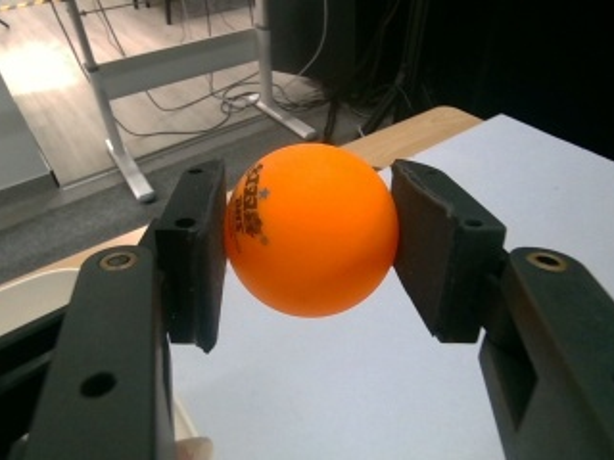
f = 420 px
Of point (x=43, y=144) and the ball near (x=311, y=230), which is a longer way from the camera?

In this photo, of point (x=43, y=144) and the ball near (x=311, y=230), the more distant one is point (x=43, y=144).

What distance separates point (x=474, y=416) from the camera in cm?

The camera is separated from point (x=474, y=416) by 30.7 cm.

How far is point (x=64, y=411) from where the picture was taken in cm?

From the look of it, point (x=64, y=411) is 4.6 cm from the camera.

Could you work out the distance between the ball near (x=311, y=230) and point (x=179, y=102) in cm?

Measured in 3D, the distance from the ball near (x=311, y=230) to point (x=179, y=102) is 239.5 cm.

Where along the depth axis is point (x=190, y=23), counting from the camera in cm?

From the look of it, point (x=190, y=23) is 334.7 cm from the camera.

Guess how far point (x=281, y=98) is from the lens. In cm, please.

The distance between the lens and point (x=281, y=98) is 228.3 cm.

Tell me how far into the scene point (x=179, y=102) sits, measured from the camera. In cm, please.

The distance between the lens and point (x=179, y=102) is 226.7 cm.

